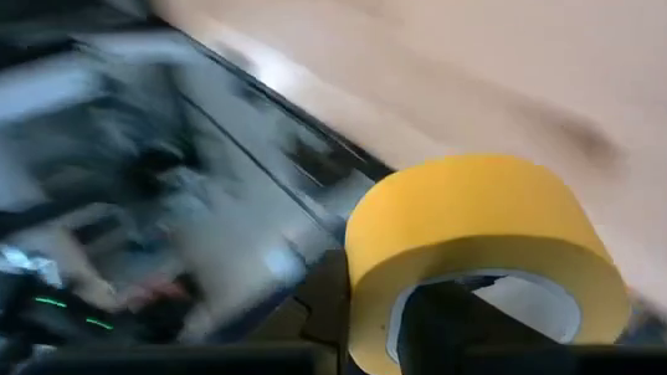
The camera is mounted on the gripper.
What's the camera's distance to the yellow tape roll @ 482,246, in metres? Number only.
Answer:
0.074
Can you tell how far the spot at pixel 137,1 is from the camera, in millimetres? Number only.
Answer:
566
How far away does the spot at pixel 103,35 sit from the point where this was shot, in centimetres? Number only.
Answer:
54.1
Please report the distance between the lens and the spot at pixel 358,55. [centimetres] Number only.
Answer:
27.5
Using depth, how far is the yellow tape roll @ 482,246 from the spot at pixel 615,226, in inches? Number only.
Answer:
6.0
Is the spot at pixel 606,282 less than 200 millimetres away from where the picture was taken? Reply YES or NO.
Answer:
YES
